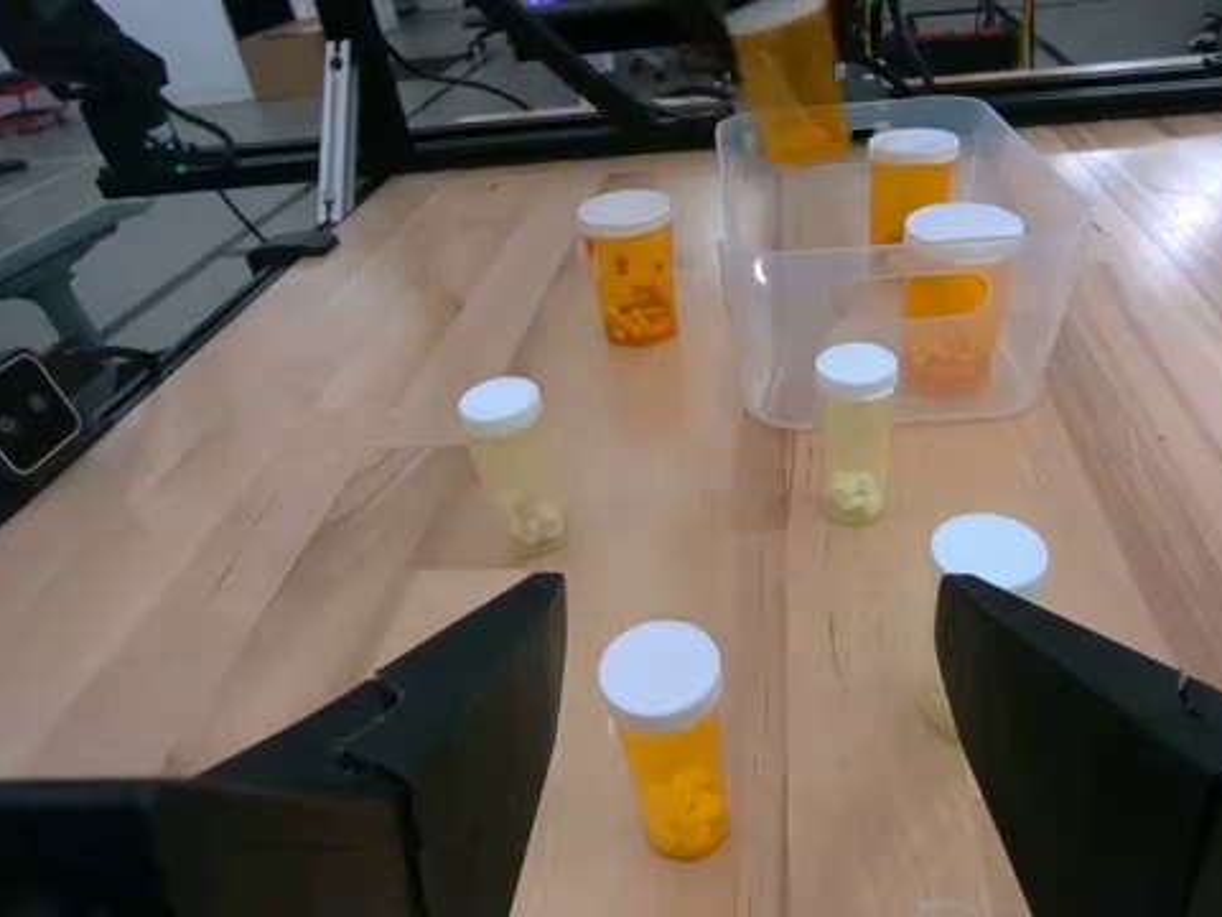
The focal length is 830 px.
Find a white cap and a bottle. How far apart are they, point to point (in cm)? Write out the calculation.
White cap: at (658, 663), depth ≈ 16.7 cm
Bottle: at (500, 406), depth ≈ 26.4 cm
Difference in the image plane ≈ 7.9 cm
Depth difference = 26.4 - 16.7 = 9.7 cm
Distance = √(difference in the image plane² + depth difference²) = √(7.9² + 9.7²) = 12.5 cm
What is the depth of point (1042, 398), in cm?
34.0
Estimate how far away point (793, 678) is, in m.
0.235
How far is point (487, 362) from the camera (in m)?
0.398
